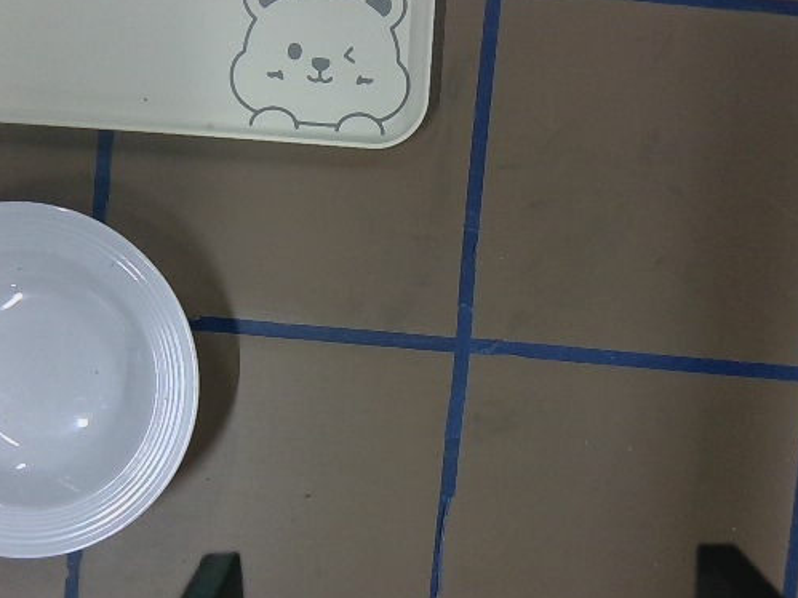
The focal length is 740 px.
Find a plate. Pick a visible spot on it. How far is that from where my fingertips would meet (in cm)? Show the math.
Where the fingertips would meet: at (464, 565), depth ≈ 16.0 cm
Plate: at (48, 381), depth ≈ 48.8 cm
Ahead = object depth − fingertip depth = 48.8 − 16.0 = 32.8 cm
Right of the fingertips ≈ -24.8 cm
Down from the fingertips ≈ -0.3 cm
Distance = √(ahead² + right² + down²) = √(32.8² + (-24.8)² + (-0.3)²) = 41.1 cm
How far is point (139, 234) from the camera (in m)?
0.489
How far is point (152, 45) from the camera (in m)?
0.481
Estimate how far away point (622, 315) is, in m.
0.494
